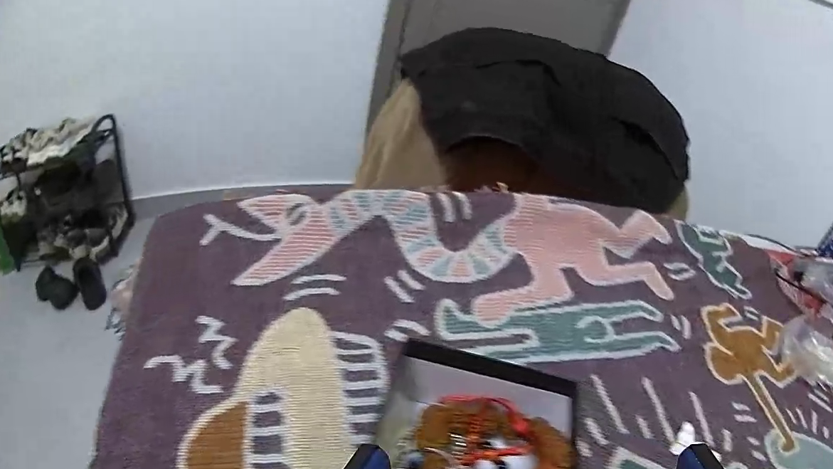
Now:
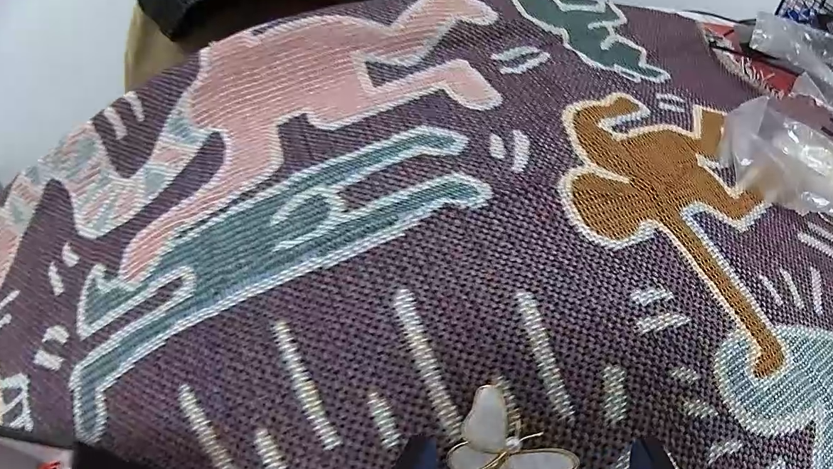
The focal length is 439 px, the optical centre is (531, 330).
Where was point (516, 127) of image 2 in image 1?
[682, 313]
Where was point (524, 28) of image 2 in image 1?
[682, 249]
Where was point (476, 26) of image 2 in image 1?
[660, 243]
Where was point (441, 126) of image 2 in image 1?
[648, 303]
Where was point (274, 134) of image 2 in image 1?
[561, 273]
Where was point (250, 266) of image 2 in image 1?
[572, 344]
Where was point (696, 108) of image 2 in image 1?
[764, 318]
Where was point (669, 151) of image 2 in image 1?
[750, 342]
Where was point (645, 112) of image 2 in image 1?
[739, 317]
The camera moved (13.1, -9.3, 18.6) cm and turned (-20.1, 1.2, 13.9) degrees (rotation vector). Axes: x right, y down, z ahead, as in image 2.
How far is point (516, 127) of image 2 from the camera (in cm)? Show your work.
Match in image 1: (682, 313)
Lens distortion: too large to triangulate
Depth by eye ≈ 22.2 cm
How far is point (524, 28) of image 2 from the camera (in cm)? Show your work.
Match in image 1: (682, 249)
Lens distortion: too large to triangulate
Depth by eye ≈ 26.0 cm
